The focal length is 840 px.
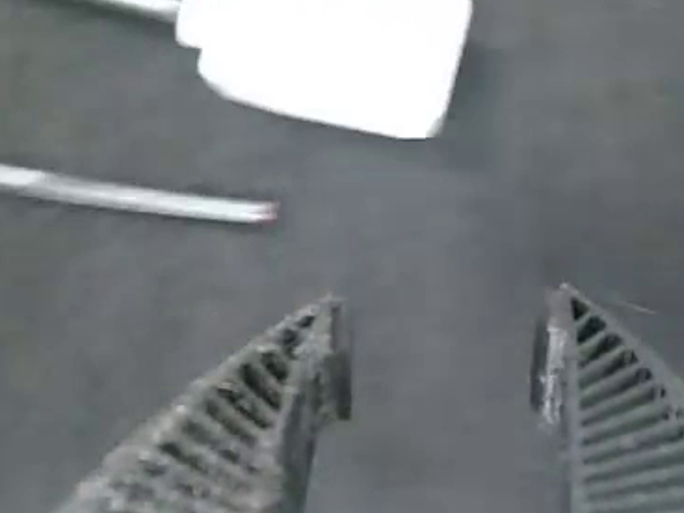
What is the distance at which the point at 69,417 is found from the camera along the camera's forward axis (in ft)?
0.620

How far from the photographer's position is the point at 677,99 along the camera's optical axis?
0.599 ft

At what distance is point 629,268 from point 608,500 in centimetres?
10.0

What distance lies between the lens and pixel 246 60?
17.7 centimetres

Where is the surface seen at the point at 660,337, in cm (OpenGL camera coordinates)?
(6.9, -1.8, -17.9)

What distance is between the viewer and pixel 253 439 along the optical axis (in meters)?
0.103

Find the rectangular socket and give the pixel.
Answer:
(329, 47)

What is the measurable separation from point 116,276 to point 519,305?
0.089m

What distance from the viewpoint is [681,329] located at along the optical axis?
179mm

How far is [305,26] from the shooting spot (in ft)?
0.569

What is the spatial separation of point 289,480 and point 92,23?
133 millimetres

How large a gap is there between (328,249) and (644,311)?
70 millimetres

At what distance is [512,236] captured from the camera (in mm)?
184

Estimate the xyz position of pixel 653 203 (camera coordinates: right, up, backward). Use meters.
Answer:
(0.069, 0.012, -0.181)

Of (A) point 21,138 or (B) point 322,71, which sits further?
(A) point 21,138

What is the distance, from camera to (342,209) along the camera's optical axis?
0.616 feet
